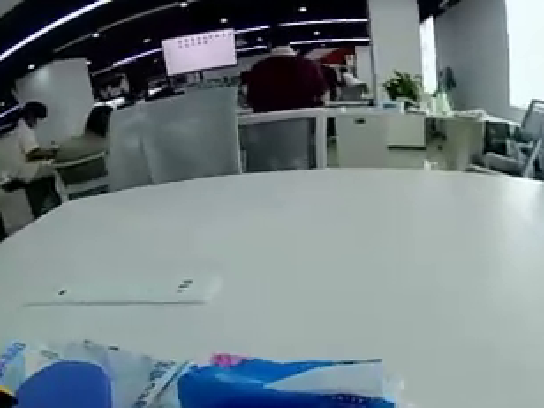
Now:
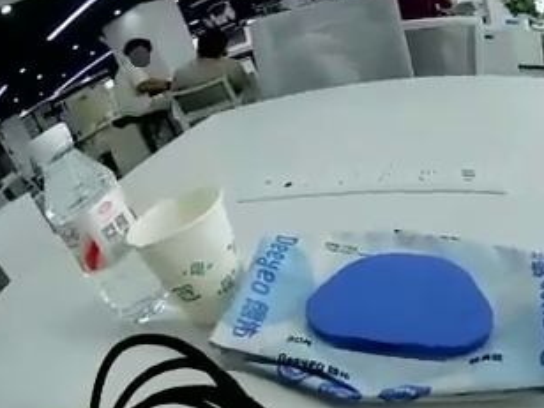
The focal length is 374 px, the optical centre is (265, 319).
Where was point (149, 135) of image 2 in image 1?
[37, 201]
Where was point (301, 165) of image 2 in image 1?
[89, 269]
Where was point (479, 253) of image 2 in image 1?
[128, 361]
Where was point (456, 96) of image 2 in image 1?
[253, 196]
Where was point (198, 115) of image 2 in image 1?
[78, 188]
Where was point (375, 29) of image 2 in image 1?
[216, 125]
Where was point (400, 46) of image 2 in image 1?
[232, 143]
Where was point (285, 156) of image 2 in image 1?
[79, 261]
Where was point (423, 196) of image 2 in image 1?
[139, 308]
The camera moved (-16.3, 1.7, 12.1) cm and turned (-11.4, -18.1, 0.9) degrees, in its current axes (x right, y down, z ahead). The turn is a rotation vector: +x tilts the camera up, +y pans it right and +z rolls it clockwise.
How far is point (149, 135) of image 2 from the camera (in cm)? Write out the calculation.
Match in image 1: (37, 201)
Lens distortion: too large to triangulate
Depth by eye ≈ 327.5 cm
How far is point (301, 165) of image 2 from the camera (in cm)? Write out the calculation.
Match in image 1: (89, 269)
Lens distortion: too large to triangulate
Depth by eye ≈ 46.8 cm
